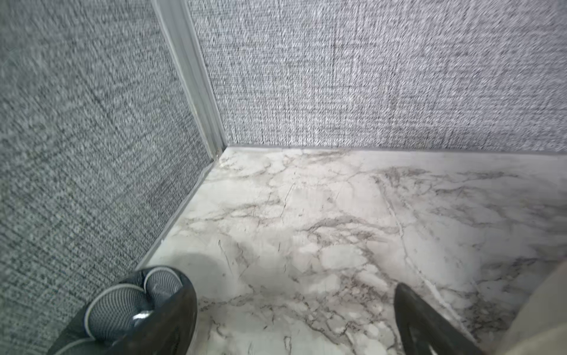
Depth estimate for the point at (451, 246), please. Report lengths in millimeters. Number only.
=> 258
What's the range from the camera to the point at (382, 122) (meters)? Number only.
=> 0.428
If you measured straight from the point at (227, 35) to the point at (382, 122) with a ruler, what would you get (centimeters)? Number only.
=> 35.5
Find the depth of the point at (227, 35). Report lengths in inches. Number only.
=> 14.9
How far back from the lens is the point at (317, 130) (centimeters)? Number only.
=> 46.2
